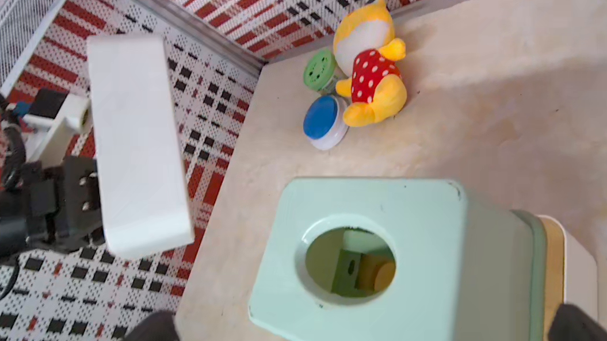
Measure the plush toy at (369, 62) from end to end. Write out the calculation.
Real size ≈ 16.5 cm
Opposite edges: (366, 5), (374, 122)
Apparent size = √((374 - 366)² + (122 - 5)²) = 117 px
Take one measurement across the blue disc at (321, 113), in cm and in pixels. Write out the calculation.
Real size ≈ 7.2 cm
Opposite edges: (307, 136), (333, 97)
Apparent size = √((333 - 307)² + (136 - 97)²) = 47 px
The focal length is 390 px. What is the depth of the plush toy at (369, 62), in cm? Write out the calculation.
Depth = focal length × real size / apparent size = 390 × 16.5 / 117 = 55.0 cm
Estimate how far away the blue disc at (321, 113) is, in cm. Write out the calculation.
Depth = focal length × real size / apparent size = 390 × 7.2 / 47 = 59.7 cm
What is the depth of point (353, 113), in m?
0.528
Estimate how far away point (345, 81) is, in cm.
59.5
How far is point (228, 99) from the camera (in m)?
0.919
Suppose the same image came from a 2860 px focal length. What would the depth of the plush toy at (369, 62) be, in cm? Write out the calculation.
Depth = focal length × real size / apparent size = 2860 × 16.5 / 117 = 403.3 cm
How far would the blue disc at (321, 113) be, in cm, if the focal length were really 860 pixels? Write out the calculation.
Depth = focal length × real size / apparent size = 860 × 7.2 / 47 = 131.7 cm
